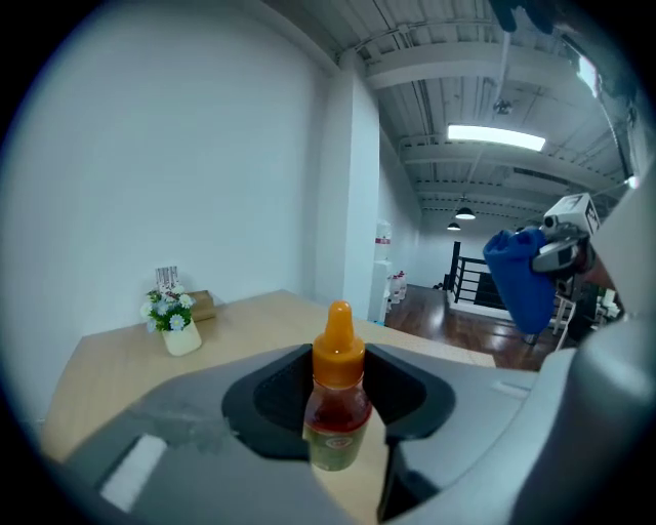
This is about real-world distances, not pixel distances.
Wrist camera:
Could you work out the distance between the spot at x=346, y=131 and the spot at x=215, y=209? Use a full sentence. -> The distance of the spot at x=346, y=131 from the spot at x=215, y=209 is about 39.2 inches.
Which of these is closer to the viewer: the spot at x=315, y=176 or the spot at x=215, y=209? Use a full sentence. -> In the depth comparison of the spot at x=315, y=176 and the spot at x=215, y=209, the closer one is the spot at x=215, y=209.
which one closer to camera, the spot at x=301, y=271 or the spot at x=400, y=258? Use a full sentence. -> Between the spot at x=301, y=271 and the spot at x=400, y=258, the one closer to the camera is the spot at x=301, y=271.
For my depth test, please say which of the spot at x=248, y=158 and the spot at x=346, y=131 is the farther object. Use a full sentence. -> In this photo, of the spot at x=248, y=158 and the spot at x=346, y=131, the more distant one is the spot at x=346, y=131.
